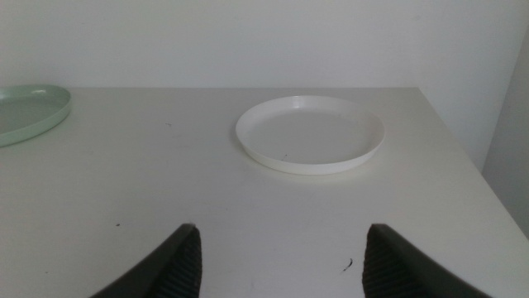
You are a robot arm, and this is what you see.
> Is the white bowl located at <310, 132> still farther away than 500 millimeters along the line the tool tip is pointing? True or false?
False.
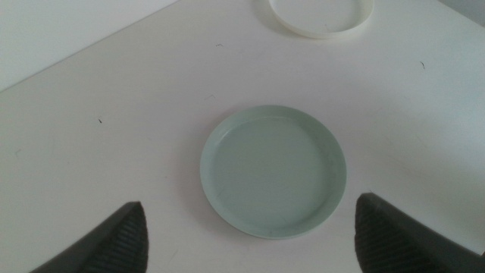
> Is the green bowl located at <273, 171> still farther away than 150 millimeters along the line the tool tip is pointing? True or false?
True.
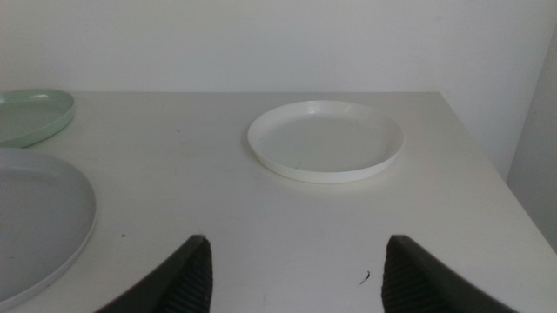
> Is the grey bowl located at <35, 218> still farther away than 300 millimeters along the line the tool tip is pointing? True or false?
False.
